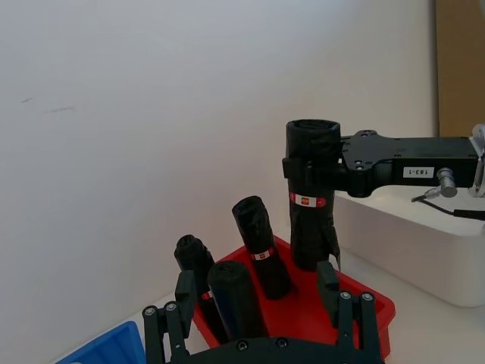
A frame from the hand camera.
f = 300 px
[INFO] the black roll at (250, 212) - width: 0.039 meters
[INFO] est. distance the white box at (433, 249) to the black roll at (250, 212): 0.219 meters
